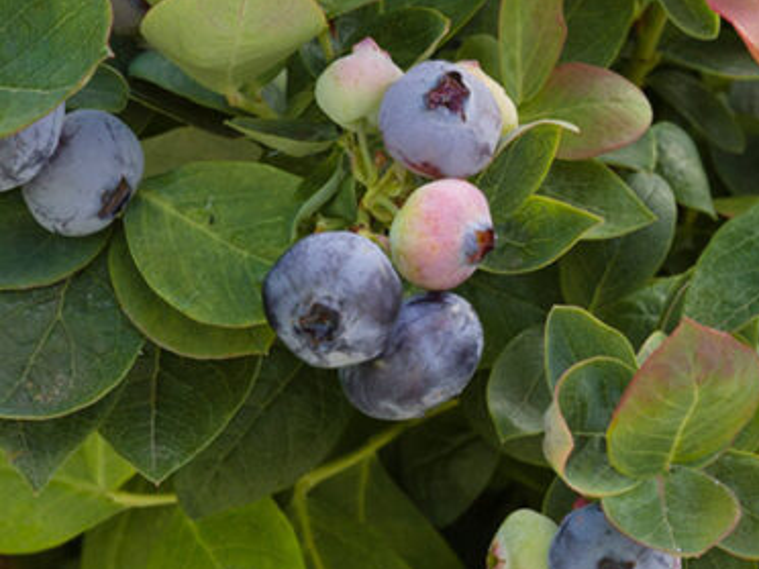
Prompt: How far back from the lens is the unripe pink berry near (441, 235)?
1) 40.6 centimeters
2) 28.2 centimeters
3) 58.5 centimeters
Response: 2

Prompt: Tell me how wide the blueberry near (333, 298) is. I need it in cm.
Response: 1.5 centimeters

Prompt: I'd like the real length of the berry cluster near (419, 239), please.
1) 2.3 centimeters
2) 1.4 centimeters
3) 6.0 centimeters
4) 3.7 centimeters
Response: 4

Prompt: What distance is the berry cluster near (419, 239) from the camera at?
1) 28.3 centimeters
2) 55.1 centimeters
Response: 1

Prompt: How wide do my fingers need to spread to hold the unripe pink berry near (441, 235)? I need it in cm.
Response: 1.2 centimeters

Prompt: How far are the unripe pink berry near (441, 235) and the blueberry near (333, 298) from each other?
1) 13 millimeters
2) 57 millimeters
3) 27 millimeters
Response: 1

